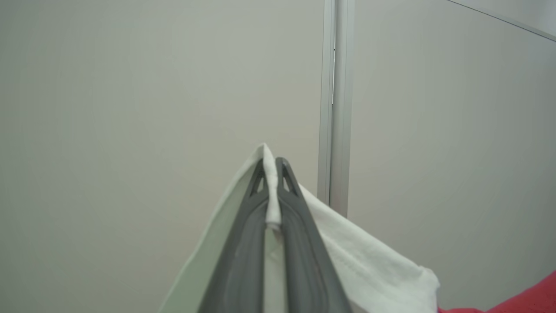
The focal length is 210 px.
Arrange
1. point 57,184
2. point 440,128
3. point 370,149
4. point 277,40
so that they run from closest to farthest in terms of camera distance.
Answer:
1. point 57,184
2. point 277,40
3. point 370,149
4. point 440,128

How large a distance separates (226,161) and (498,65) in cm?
73.5

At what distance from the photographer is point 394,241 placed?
18.15 inches

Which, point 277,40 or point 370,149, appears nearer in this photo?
point 277,40

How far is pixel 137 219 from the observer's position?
0.334 metres

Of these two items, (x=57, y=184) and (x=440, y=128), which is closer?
(x=57, y=184)

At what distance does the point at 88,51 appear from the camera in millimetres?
326

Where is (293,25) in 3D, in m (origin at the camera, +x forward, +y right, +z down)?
(0.415, 0.032, -0.251)

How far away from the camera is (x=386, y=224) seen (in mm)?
457

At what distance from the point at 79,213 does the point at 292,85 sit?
41.2 cm

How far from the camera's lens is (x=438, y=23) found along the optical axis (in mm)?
483

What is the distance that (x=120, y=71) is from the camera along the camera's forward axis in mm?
338

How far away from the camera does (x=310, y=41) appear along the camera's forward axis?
423 mm

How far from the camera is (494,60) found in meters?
0.530

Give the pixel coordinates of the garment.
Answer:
(369,264)

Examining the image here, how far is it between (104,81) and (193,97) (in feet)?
0.455

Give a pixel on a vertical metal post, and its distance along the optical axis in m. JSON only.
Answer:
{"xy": [338, 104], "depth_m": 0.440}

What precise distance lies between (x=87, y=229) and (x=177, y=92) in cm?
25.5

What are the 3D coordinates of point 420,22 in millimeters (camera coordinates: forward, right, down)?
(469, 325, -297)
